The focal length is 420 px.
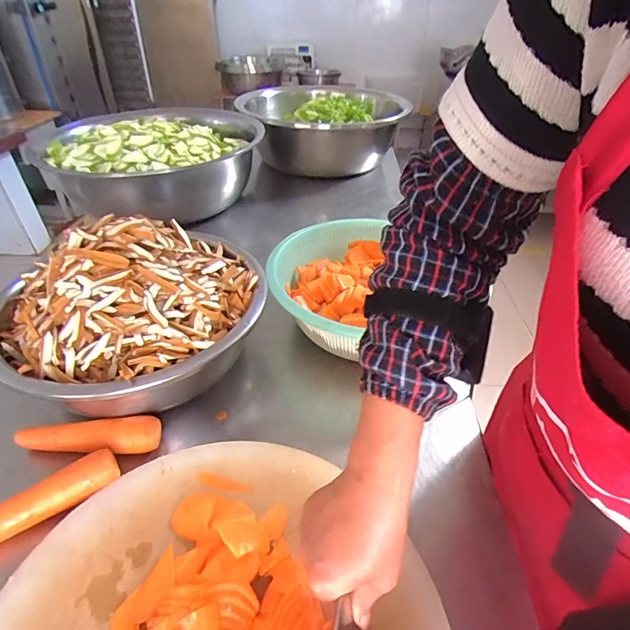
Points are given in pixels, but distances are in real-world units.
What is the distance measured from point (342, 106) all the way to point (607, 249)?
134.6 cm

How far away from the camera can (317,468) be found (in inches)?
18.85

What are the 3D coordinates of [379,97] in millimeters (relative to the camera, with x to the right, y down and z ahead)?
(223, -756, 1441)

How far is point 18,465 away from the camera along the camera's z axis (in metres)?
0.541

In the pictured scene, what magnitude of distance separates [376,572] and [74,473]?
1.166 ft

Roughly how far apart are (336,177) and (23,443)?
107.6cm

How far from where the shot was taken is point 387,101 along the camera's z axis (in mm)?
1435

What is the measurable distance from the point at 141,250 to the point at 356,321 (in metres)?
0.312

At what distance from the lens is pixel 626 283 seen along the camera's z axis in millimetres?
175

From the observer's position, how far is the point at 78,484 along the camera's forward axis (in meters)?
0.464

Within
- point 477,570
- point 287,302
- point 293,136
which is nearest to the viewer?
point 477,570

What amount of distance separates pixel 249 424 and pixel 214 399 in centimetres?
6.4

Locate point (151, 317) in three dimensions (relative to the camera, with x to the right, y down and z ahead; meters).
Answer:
(-0.200, 0.002, 0.507)

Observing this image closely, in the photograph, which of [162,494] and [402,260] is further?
[162,494]

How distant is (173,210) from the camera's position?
38.70 inches

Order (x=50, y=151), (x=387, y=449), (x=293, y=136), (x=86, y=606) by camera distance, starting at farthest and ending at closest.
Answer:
(x=293, y=136)
(x=50, y=151)
(x=86, y=606)
(x=387, y=449)

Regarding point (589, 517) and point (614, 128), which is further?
point (589, 517)

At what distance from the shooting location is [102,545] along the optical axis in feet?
1.387

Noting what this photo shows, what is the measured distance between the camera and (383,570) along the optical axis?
0.297 meters

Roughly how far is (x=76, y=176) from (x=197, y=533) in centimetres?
75.6

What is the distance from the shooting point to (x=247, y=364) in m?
0.641

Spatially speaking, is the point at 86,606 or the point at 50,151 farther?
the point at 50,151

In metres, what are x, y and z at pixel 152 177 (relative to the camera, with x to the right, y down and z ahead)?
(-0.337, -0.286, 0.860)
